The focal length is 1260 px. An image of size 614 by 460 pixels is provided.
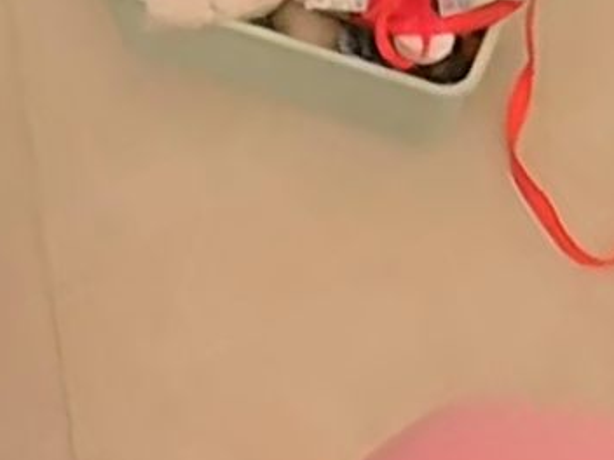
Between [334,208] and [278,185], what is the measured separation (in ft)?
0.155

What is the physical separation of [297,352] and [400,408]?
3.25 inches

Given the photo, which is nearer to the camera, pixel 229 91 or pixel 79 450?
pixel 79 450

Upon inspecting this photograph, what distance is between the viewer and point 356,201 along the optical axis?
37.02 inches

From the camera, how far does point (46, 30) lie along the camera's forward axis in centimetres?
104.1

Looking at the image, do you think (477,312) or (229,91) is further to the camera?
(229,91)

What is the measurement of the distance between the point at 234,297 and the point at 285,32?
20.7 cm

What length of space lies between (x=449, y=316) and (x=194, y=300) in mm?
185

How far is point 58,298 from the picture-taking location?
0.941 m

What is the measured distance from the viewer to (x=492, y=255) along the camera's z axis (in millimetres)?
918

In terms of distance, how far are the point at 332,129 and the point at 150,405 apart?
24.9 centimetres

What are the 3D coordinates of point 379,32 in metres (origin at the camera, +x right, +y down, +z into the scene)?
(0.052, -0.142, 0.898)

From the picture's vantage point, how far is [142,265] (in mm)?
945

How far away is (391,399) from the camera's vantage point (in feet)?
2.886

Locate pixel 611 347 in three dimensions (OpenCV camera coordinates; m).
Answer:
(0.209, 0.081, 0.888)

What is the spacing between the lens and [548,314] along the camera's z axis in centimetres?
90.0

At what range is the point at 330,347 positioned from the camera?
89.9cm

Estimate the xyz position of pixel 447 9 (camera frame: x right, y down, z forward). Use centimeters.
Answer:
(10.2, -16.0, 91.5)

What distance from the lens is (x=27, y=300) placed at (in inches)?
37.09

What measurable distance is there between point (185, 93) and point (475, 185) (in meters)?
0.238
